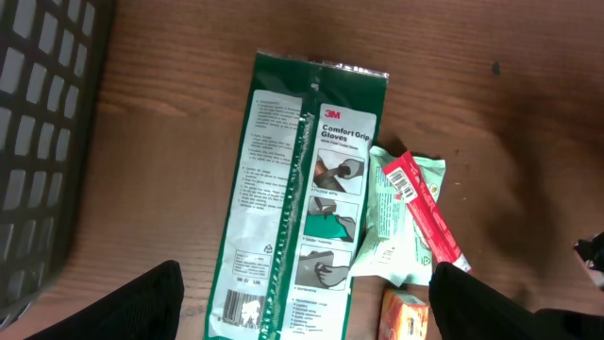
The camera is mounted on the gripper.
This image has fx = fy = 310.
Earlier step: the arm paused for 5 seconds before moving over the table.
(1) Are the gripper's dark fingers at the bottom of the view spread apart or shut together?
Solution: The gripper is open, with its fingers spread apart.
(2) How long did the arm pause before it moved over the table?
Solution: The arm paused for 5 seconds.
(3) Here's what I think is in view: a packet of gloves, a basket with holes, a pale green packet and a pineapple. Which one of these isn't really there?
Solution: Pineapple
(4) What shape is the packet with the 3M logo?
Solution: A flat, long rectangle
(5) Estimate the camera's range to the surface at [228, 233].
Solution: 11.5 inches
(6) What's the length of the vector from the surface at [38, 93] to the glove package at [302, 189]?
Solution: 8.4 inches
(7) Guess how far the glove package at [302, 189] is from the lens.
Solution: 11.8 inches
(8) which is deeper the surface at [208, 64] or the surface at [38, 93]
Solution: the surface at [208, 64]
